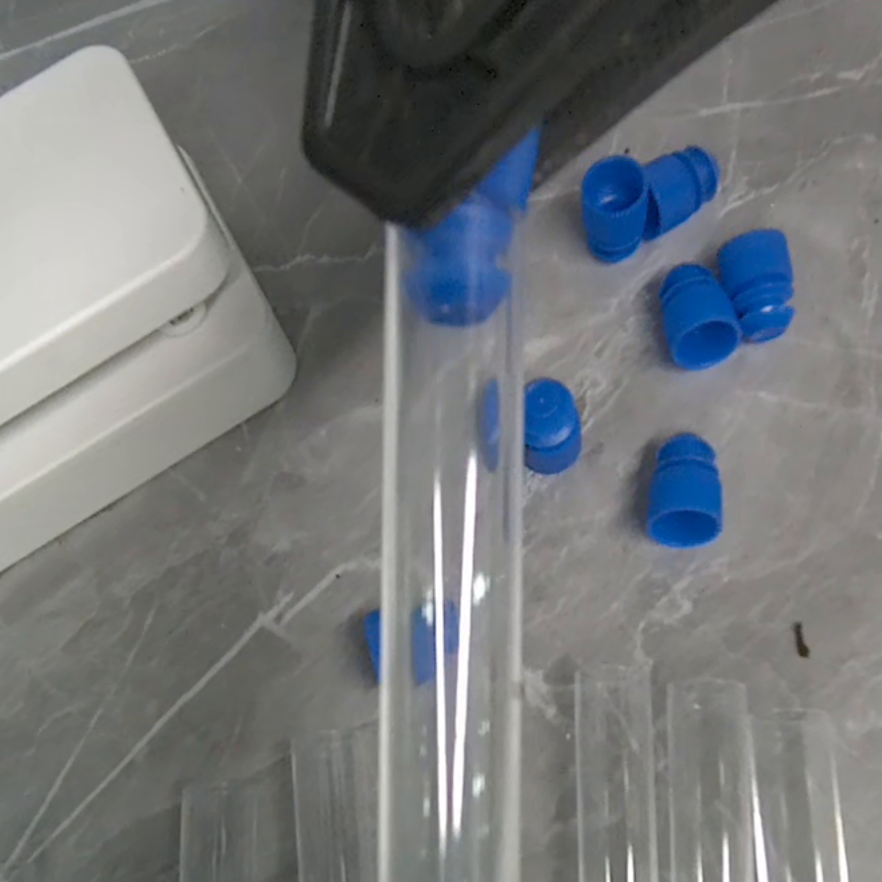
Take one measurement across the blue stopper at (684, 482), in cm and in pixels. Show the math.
Actual span ≈ 2.3 cm
Edges: (684, 433), (684, 547)
Apparent span = 547 - 433 = 114 px
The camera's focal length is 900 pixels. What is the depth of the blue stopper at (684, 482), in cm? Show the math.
Depth = focal length × actual span / apparent span = 900 × 2.3 / 114 = 18.2 cm
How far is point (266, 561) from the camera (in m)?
0.21
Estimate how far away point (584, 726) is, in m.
0.19
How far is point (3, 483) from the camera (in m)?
0.20
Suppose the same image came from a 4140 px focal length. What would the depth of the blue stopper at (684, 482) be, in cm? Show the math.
Depth = focal length × actual span / apparent span = 4140 × 2.3 / 114 = 83.5 cm
